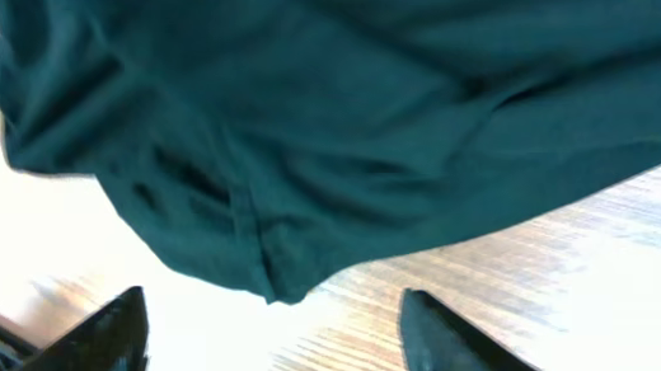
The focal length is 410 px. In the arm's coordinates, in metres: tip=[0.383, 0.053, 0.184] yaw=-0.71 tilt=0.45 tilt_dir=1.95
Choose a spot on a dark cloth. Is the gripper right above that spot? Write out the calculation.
Dark cloth: pixel (331, 99)
Where the gripper would land: (400, 151)
Error right in the image ≈ -0.048 m
Error up in the image ≈ 0.031 m
Image right, in the arm's axes = (cos(yaw), sin(yaw)) = (cos(-0.71), sin(-0.71)) = (0.758, -0.652)
Image up, in the arm's axes = (-sin(yaw), cos(yaw)) = (0.652, 0.758)
Move = error right × image right + error up × image up = -0.048 × (0.758, -0.652) + 0.031 × (0.652, 0.758) = (-0.016, 0.055) m
Target = tip + move = (0.383, 0.053) + (-0.016, 0.055) = (0.367, 0.108) m
Length of the move = √((-0.016)² + 0.055²) = 0.057 m
Lined up (within 0.02 m)? 0.057 ≥ 0.02, so no
